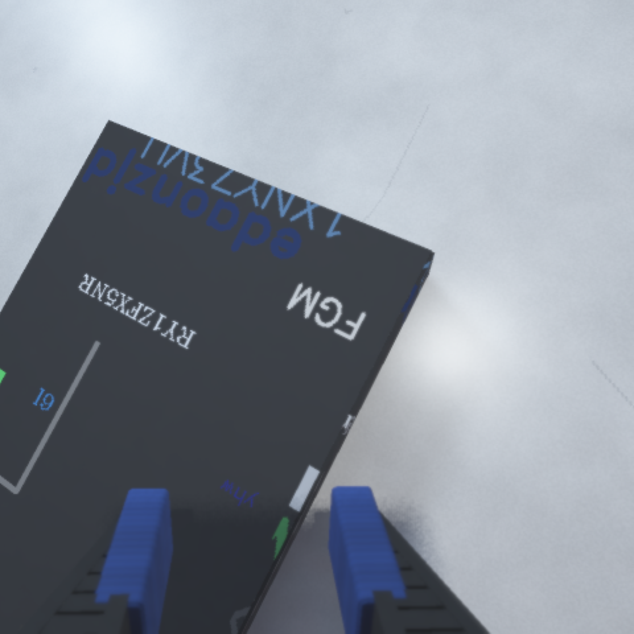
The gap from the gripper tips to the book is around 70 mm.
From the wrist cam's viewpoint, getting the tool on the surface at <506, 606> means going down.
The alignment correction needed for the surface at <102, 85> in the end effector's frame is 63 mm left and 95 mm up.
Measured sideways from the fingers, the position of the surface at <506, 606> is 74 mm right.
